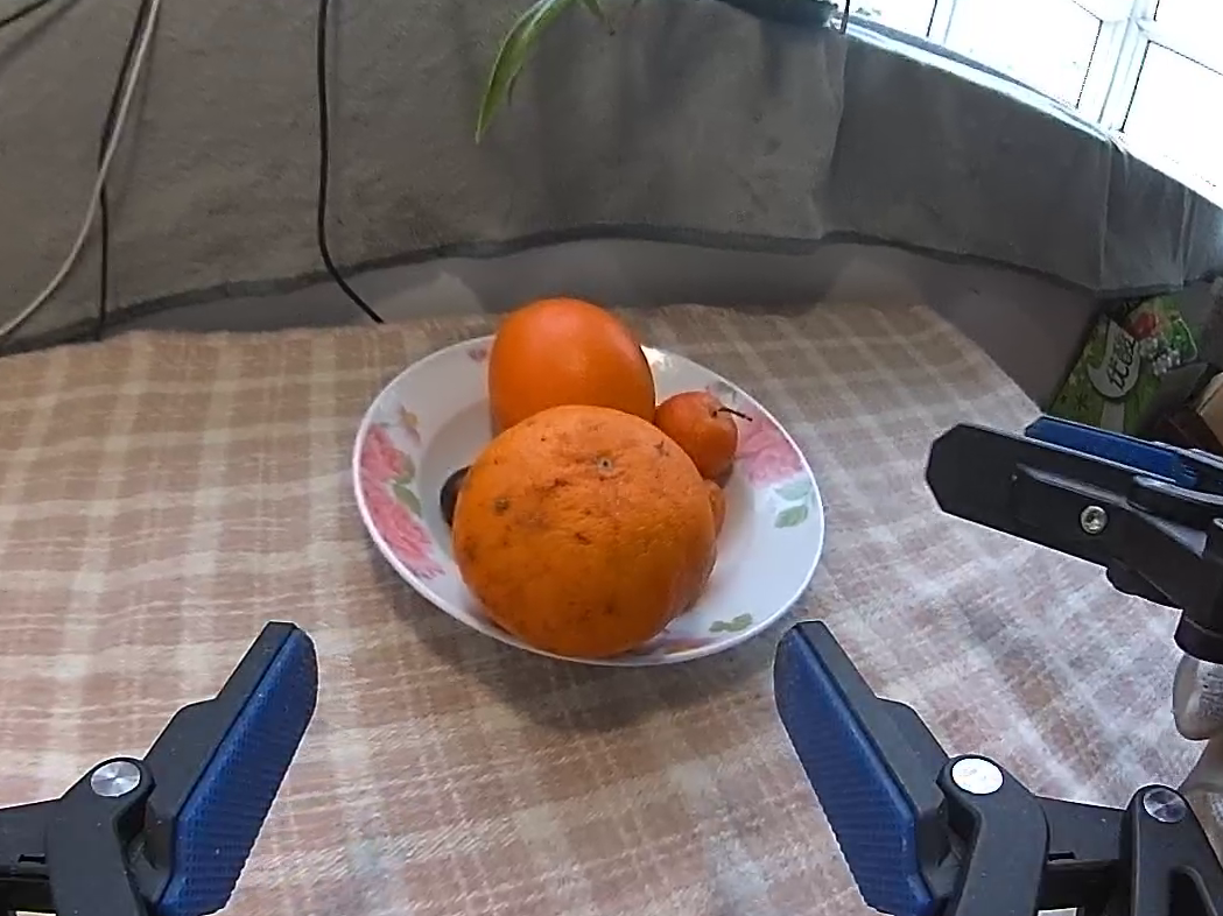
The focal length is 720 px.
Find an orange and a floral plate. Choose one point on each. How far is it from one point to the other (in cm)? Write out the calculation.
Orange: at (582, 536), depth ≈ 17.5 cm
Floral plate: at (427, 425), depth ≈ 28.7 cm
Offset in the image plane ≈ 6.4 cm
Depth offset = 28.7 - 17.5 = 11.2 cm
Distance = √(offset in the image plane² + depth offset²) = √(6.4² + 11.2²) = 12.9 cm
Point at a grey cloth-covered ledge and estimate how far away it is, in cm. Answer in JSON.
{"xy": [997, 189], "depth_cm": 47.9}
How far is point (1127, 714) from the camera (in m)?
0.224
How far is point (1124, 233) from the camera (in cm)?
54.5
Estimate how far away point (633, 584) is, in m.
0.178
